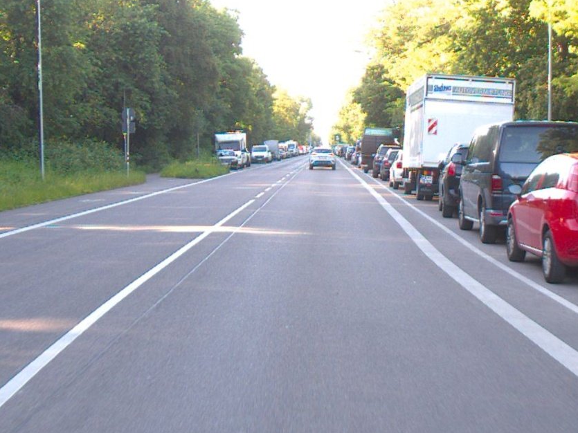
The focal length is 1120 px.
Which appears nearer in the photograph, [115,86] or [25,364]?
[25,364]

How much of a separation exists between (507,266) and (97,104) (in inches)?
2223

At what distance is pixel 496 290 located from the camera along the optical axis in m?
12.4

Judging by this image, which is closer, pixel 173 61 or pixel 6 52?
pixel 6 52

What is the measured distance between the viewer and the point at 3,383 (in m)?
7.40

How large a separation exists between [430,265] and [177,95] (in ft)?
201

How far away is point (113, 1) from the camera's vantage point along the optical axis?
67352 mm

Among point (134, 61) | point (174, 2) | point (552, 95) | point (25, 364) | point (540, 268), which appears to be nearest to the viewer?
point (25, 364)

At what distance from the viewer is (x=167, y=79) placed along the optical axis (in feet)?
253

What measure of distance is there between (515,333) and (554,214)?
152 inches

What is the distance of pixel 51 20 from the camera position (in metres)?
56.2

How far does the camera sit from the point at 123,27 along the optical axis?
73.2 m

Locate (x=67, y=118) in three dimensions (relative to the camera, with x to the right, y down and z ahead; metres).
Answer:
(-12.22, -5.16, 61.59)

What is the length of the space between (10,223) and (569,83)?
921 inches

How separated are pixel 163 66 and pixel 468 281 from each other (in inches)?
2468

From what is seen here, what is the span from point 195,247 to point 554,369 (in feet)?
32.2

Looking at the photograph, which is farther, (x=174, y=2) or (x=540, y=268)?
(x=174, y=2)

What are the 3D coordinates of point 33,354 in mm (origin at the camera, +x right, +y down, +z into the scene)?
(-1883, 963, 8352)

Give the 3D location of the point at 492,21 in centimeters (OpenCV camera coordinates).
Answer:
(855, -781, 4646)

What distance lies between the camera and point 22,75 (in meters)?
55.9

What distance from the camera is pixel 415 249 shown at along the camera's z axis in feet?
56.8

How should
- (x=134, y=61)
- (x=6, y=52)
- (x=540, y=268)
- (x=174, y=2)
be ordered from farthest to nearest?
(x=174, y=2) → (x=134, y=61) → (x=6, y=52) → (x=540, y=268)

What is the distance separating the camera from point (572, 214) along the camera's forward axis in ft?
42.0
